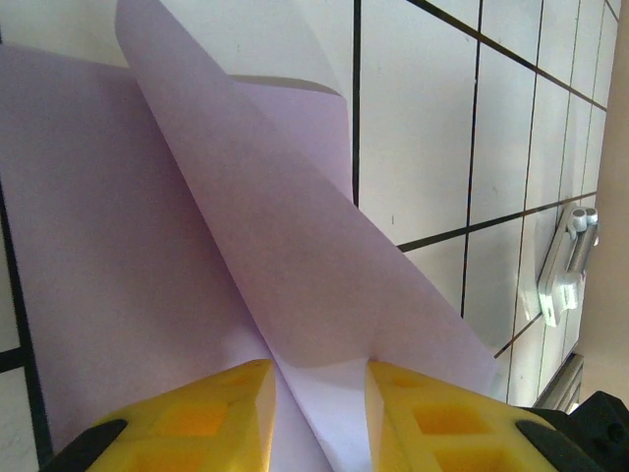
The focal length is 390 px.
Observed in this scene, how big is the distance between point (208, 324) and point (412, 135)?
113 millimetres

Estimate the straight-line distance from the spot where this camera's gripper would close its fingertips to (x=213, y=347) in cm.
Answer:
3.1

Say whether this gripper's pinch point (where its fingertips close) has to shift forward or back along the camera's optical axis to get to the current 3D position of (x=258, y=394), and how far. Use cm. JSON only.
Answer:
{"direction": "back", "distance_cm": 2.1}

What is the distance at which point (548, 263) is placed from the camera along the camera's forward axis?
13.49 inches

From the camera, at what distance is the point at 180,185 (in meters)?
0.09

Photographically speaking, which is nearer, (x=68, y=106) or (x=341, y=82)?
(x=68, y=106)

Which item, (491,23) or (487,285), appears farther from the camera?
(487,285)

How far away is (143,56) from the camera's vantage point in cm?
8.1

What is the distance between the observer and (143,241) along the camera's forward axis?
88 millimetres

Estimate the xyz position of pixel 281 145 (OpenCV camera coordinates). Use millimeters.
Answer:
(-7, -22, 93)

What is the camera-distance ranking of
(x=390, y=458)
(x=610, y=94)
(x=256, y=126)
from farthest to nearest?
(x=610, y=94) → (x=256, y=126) → (x=390, y=458)

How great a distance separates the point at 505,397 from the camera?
1.021 ft

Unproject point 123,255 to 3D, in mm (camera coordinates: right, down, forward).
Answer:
(-42, 4, 85)

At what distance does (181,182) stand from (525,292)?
0.31 m

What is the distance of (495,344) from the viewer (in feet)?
0.91

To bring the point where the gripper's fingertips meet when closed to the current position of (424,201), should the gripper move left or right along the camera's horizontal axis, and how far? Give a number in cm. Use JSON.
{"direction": "right", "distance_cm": 4.9}

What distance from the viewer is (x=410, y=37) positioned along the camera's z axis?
6.06 inches

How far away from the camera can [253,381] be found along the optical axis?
78 mm

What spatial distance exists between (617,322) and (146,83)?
2.206 feet

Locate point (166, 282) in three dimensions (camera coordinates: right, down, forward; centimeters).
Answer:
(-3.5, 1.1, 9.3)

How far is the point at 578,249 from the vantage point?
0.36 meters

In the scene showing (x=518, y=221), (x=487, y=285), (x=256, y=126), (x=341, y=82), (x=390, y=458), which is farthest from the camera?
(x=518, y=221)

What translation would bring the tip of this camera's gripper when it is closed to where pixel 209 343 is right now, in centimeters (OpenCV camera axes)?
(-2.9, -0.6, 1.0)

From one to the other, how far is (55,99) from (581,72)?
0.44m

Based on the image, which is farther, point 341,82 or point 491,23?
point 491,23

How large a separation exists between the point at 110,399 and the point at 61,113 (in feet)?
0.20

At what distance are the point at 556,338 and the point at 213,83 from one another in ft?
1.55
